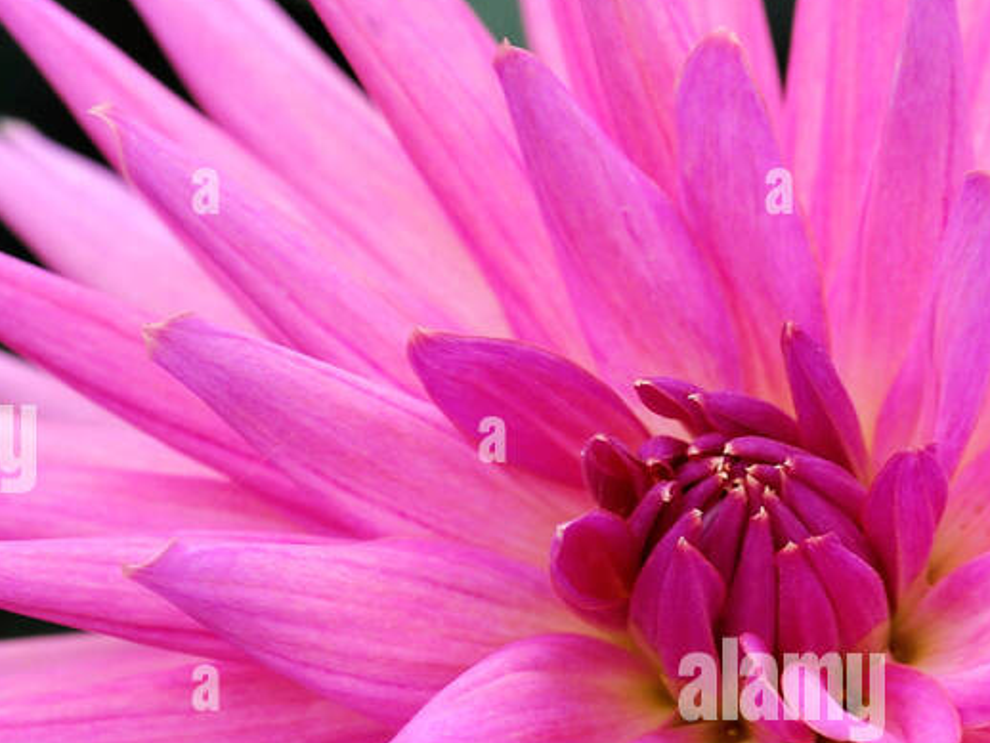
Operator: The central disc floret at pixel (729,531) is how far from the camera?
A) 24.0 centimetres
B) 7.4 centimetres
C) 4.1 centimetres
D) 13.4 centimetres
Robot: A
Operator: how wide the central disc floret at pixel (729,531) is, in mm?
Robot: 22 millimetres
